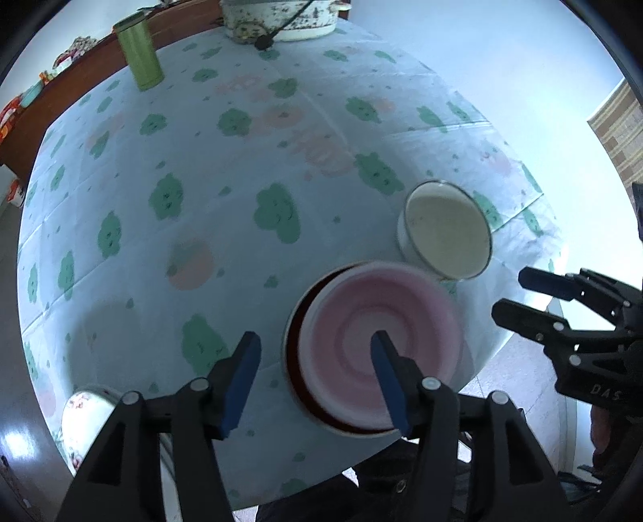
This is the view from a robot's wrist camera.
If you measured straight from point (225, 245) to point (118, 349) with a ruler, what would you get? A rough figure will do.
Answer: 170 mm
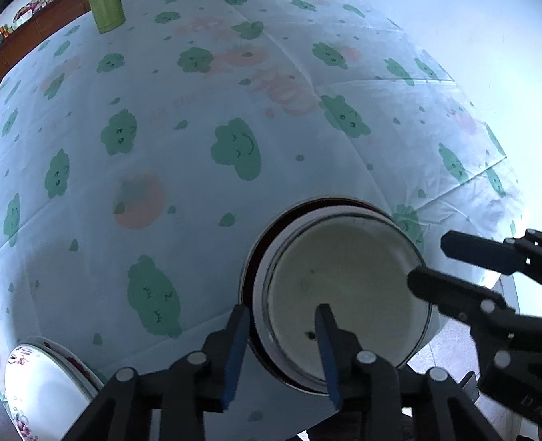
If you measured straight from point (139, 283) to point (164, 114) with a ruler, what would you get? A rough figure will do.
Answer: 176 mm
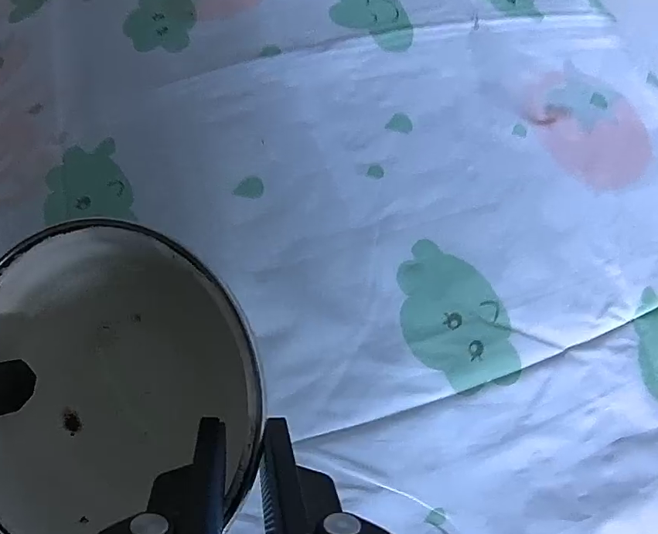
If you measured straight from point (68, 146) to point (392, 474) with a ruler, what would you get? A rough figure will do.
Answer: 218 mm
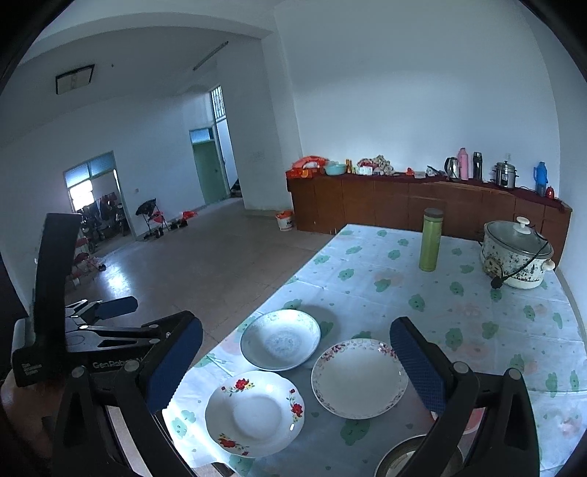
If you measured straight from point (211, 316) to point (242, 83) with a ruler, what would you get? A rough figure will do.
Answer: 3763 mm
